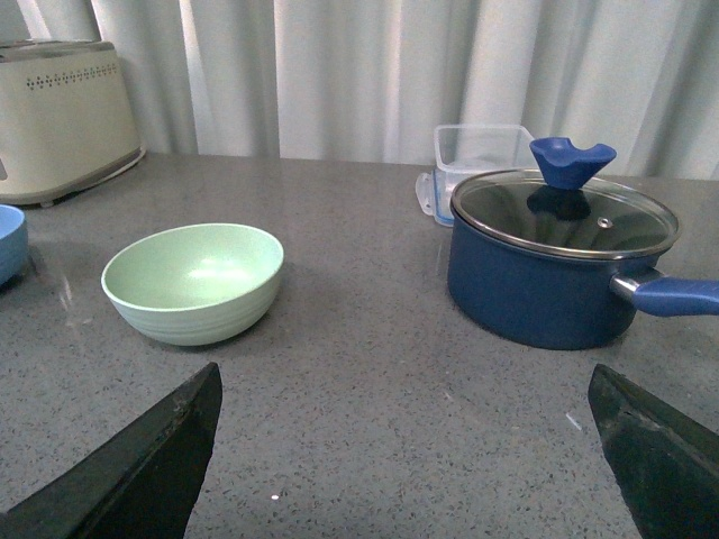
Should the end effector go left or right so it's aligned with the dark blue saucepan? -> right
How much do the fingers need to go left or right to get in line with the green bowl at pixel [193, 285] in millimeters? Write numbers in words. -> left: one hundred fifty-nine millimetres
Along the gripper's pointing direction, how far is the fingertip plane from the dark blue saucepan in millimeters? Write numbers in words. -> one hundred ninety-three millimetres
How far ahead along the tool axis is the green bowl from the TCP in millimeters? Write numbers in words. -> two hundred sixty-eight millimetres
